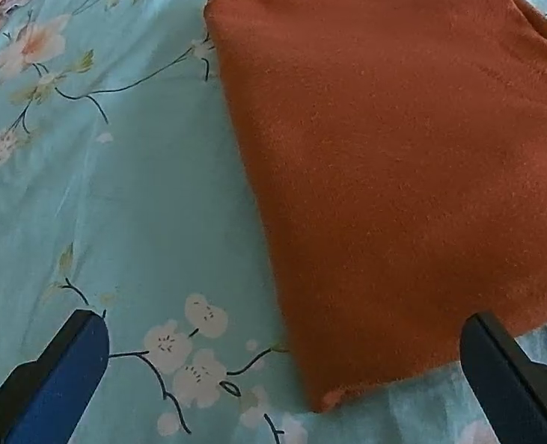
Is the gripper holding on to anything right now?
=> Nothing, it looks empty
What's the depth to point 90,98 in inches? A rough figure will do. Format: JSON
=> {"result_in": 13}
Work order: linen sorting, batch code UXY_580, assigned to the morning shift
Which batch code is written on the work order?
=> The batch code on the work order is UXY_580.
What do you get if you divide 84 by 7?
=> Dividing 84 by 7 gives 12.
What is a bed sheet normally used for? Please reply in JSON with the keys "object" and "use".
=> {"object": "bed sheet", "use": "covering a mattress"}
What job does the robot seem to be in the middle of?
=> Probably folding or handling cloth
